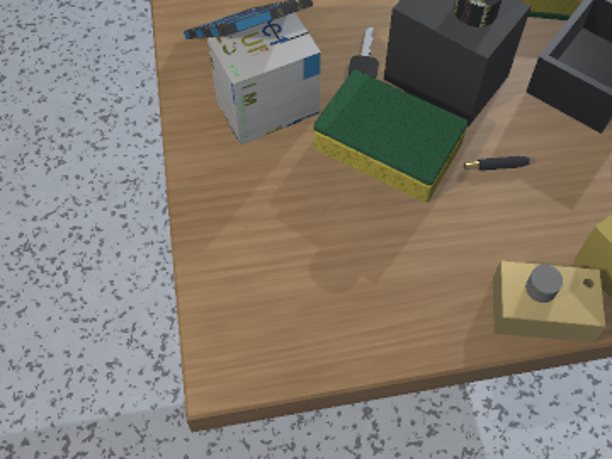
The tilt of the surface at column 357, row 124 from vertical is 90°.
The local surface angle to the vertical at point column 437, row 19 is 89°.
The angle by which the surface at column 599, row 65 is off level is 0°.
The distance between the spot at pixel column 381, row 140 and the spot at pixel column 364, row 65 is 9.5 cm.
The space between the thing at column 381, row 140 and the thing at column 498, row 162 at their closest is 0.8 cm.
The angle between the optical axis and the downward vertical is 29°.
